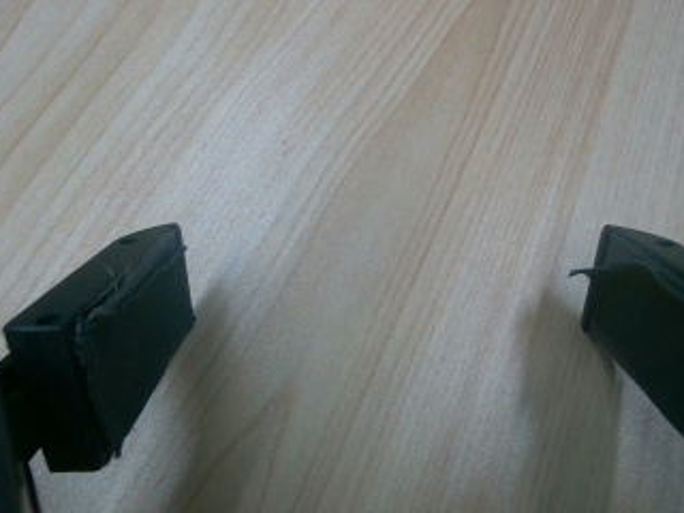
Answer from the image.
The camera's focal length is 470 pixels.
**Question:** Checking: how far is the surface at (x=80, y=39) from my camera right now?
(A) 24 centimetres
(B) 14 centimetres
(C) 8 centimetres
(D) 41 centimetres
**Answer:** (B) 14 centimetres

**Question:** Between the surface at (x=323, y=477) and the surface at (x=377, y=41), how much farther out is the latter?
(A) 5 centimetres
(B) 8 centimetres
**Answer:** (A) 5 centimetres

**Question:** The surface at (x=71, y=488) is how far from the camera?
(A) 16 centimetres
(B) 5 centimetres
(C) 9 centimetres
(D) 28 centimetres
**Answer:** (C) 9 centimetres

